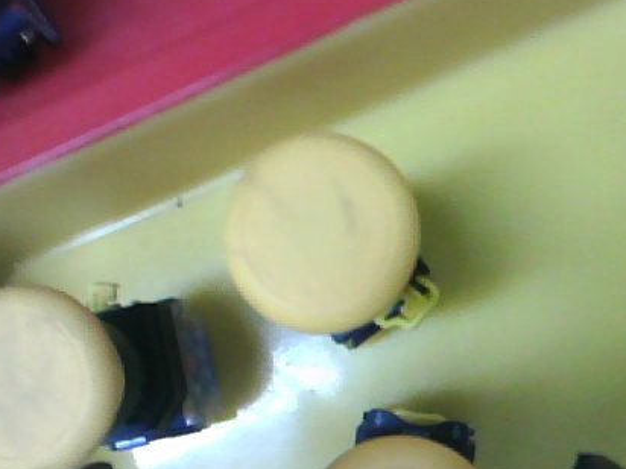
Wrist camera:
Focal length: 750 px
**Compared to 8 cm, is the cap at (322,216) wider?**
no

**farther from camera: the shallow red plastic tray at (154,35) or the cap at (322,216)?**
shallow red plastic tray

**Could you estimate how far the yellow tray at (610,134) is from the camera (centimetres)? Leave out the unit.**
21.2

